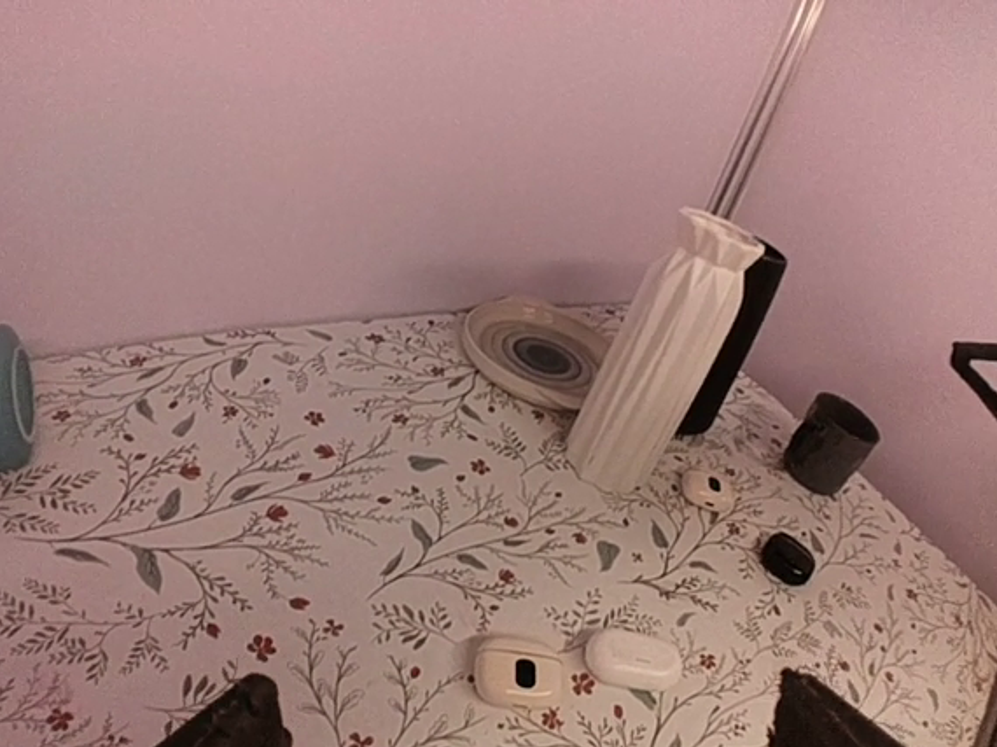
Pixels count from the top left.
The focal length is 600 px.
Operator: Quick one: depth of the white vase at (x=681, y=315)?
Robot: Depth: 41.5 centimeters.
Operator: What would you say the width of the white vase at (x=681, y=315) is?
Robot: Around 7.5 centimeters across.
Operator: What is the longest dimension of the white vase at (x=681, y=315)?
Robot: Around 24.4 centimeters, longest side.
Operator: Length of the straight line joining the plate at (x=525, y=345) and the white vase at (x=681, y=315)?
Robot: About 26.1 centimeters apart.
